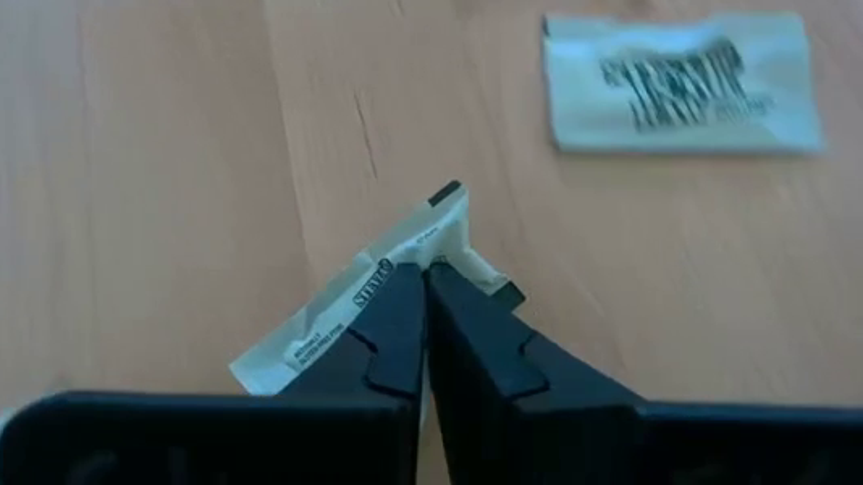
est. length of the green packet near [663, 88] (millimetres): 52
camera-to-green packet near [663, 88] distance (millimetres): 103
